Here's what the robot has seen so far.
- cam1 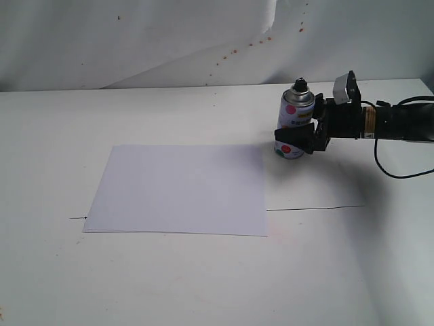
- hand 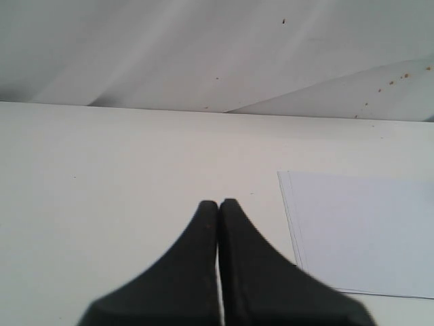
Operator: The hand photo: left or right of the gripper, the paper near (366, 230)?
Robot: Right.
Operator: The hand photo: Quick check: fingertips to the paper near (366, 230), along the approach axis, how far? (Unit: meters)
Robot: ~0.243 m.
